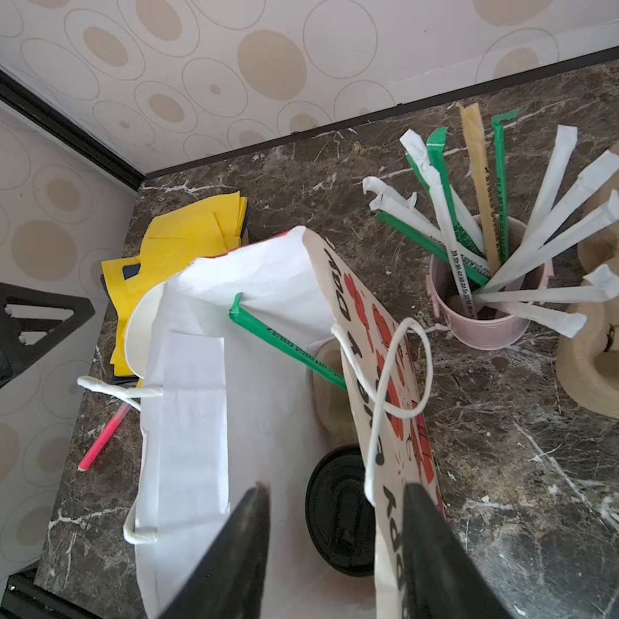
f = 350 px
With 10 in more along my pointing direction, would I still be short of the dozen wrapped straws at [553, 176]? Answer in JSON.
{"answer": false}
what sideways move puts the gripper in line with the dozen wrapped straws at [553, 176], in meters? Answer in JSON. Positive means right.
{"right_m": 0.159}
